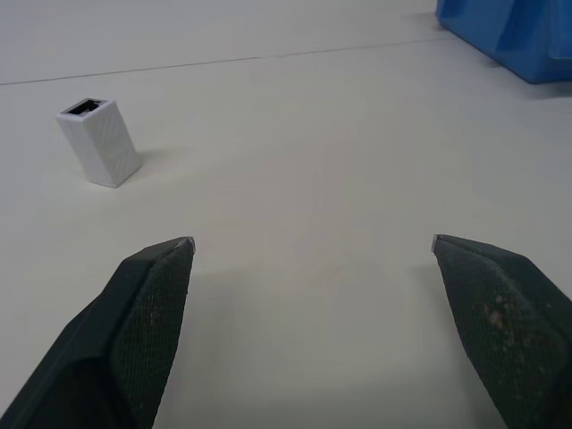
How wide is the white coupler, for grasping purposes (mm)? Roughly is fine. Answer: 25 mm
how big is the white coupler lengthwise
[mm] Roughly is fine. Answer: 38 mm
